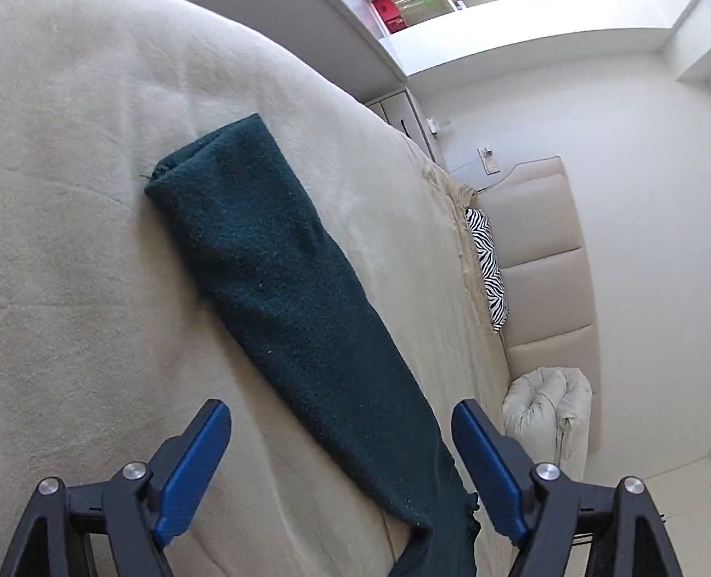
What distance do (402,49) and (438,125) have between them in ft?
1.943

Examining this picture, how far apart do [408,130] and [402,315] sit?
66.15 inches

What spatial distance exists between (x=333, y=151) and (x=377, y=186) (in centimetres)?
10.8

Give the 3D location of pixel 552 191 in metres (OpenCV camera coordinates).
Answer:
(1.196, -0.607, 1.735)

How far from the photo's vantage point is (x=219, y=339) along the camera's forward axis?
145mm

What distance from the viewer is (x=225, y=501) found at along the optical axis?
0.119 metres

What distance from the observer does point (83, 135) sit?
0.094 metres

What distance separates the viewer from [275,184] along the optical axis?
0.184 m

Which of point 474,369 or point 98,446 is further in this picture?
point 474,369

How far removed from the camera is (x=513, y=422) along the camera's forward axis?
1338mm

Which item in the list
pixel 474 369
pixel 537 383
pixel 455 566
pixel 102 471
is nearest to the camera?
pixel 102 471

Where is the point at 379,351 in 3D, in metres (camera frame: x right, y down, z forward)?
(0.019, 0.051, 0.268)

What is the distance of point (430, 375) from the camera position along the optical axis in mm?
428

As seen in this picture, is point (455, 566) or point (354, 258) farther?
point (455, 566)

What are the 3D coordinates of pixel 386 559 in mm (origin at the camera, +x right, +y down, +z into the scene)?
(31, 241, 228)

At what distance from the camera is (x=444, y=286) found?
64.3 centimetres

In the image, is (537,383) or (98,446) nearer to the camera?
(98,446)

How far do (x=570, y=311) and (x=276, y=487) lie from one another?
2085 mm

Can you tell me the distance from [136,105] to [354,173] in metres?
0.248

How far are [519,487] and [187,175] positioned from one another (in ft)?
0.547

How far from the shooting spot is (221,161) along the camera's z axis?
152 millimetres

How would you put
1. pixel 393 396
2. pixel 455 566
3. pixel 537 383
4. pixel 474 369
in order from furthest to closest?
pixel 537 383
pixel 474 369
pixel 455 566
pixel 393 396

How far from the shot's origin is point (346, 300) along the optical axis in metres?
0.234
